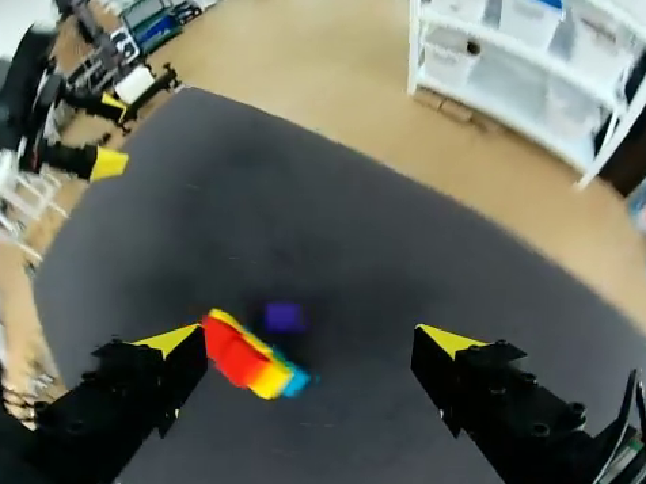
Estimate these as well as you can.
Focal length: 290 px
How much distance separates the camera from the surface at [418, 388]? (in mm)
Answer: Approximately 277 millimeters.
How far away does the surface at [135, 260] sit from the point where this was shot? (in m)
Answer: Approximately 0.409 meters.
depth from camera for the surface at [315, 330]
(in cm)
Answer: Approximately 32.5 centimeters.
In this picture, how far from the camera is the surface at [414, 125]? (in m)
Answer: Approximately 1.300 meters.
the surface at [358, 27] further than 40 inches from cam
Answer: Yes.
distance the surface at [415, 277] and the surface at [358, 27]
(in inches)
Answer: Approximately 88.1 inches.
